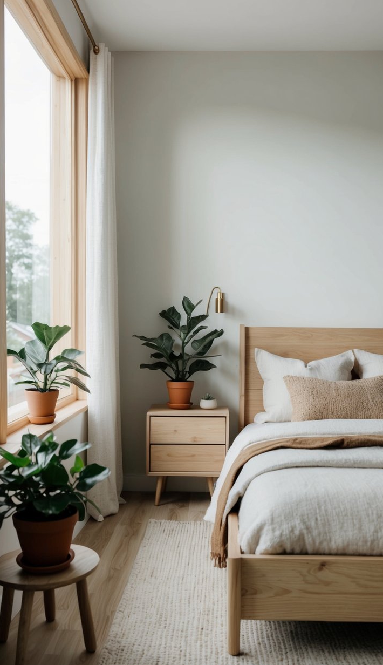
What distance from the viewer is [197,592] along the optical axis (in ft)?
7.46

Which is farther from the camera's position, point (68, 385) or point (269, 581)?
point (68, 385)

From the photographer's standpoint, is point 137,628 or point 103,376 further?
point 103,376

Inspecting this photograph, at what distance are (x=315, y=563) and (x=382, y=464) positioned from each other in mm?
521

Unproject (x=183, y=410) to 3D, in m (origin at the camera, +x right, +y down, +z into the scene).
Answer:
(-0.05, 0.47, 3.37)

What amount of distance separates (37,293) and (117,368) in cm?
89

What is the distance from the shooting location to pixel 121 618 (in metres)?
2.06

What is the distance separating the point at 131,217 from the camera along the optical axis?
3.68 metres

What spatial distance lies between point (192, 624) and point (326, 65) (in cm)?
336

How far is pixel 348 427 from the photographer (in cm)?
254

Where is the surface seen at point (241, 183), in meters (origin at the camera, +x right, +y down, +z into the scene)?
(0.33, -0.98, 3.67)

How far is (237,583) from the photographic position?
5.87ft

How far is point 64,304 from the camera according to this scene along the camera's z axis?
319 centimetres

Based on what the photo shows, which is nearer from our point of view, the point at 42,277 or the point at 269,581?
the point at 269,581

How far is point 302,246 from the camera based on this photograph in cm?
367

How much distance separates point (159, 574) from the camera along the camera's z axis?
7.97 ft

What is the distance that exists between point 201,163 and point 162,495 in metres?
2.17

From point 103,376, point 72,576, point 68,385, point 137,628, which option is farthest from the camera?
point 103,376

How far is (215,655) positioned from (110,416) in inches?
60.9

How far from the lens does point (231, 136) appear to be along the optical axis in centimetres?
366

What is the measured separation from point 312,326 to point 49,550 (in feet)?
7.93

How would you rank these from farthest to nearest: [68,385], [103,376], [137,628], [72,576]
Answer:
[103,376] → [68,385] → [137,628] → [72,576]

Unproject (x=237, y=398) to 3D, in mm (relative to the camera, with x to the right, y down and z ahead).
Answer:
(300, 435, 3679)
